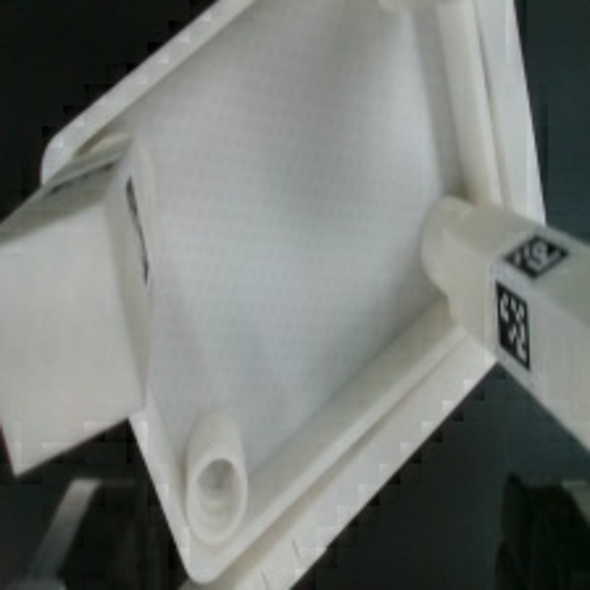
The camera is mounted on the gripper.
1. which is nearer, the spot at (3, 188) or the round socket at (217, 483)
the spot at (3, 188)
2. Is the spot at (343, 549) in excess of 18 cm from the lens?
yes
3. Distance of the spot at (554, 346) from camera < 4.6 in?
no
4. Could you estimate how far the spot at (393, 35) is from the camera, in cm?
24.2 cm
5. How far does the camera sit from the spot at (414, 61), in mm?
248 mm
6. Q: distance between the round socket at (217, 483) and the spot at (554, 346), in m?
0.180 m
